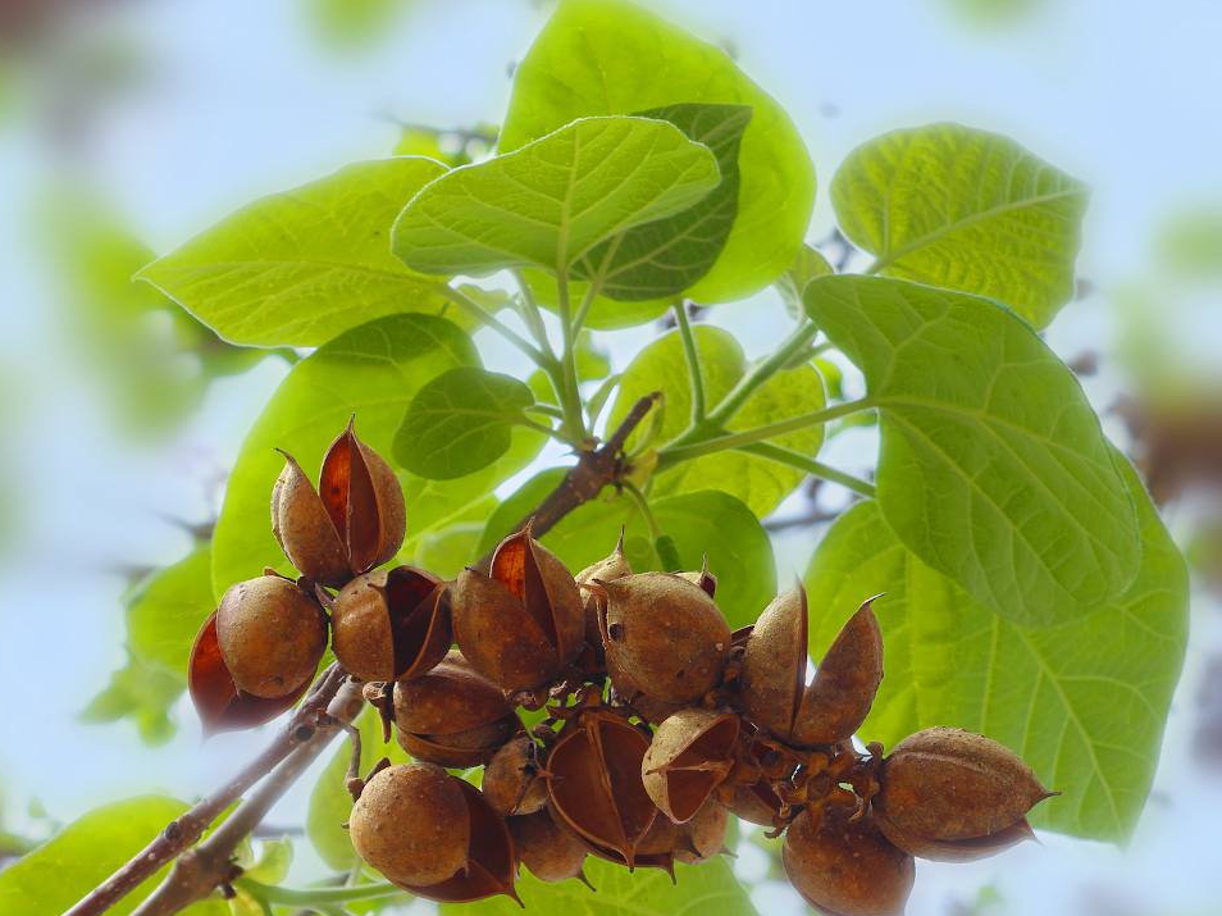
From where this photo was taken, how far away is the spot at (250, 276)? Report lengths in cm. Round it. about 56 centimeters
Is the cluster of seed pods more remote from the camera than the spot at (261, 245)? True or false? false
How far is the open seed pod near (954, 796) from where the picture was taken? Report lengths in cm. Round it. about 42 centimeters
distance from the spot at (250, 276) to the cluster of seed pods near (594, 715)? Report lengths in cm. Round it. about 19 centimeters
